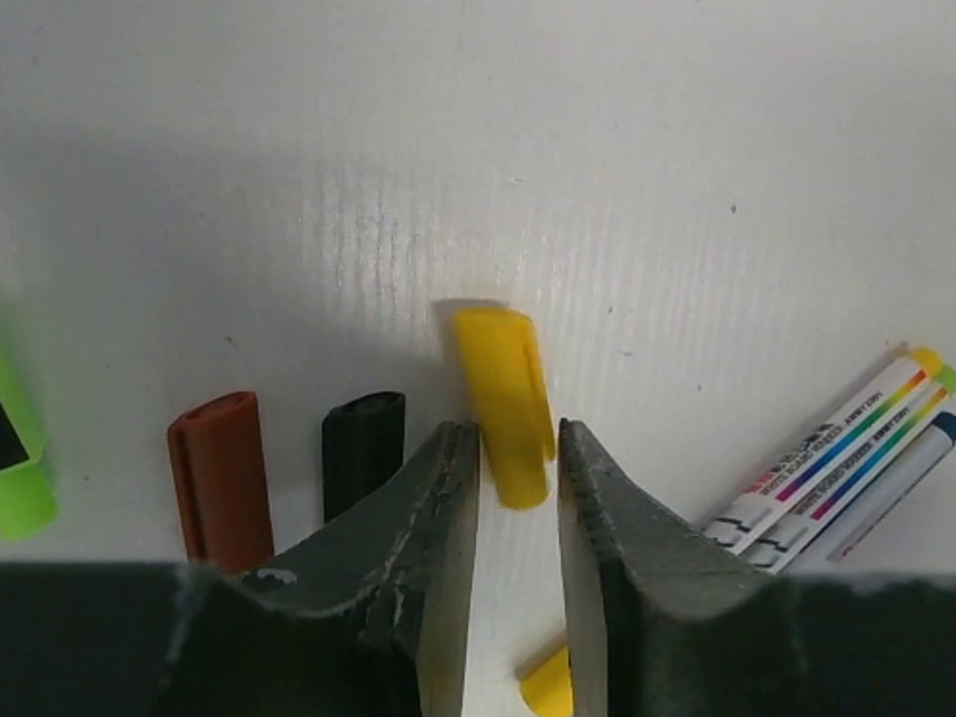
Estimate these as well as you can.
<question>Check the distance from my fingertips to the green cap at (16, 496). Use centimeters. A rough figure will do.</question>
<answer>8 cm</answer>
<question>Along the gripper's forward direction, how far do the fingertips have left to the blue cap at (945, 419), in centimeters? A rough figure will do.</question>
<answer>4 cm</answer>
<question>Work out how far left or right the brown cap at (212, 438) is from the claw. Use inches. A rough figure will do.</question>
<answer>2 in left</answer>
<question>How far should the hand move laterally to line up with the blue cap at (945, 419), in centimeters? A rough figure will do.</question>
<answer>12 cm right</answer>
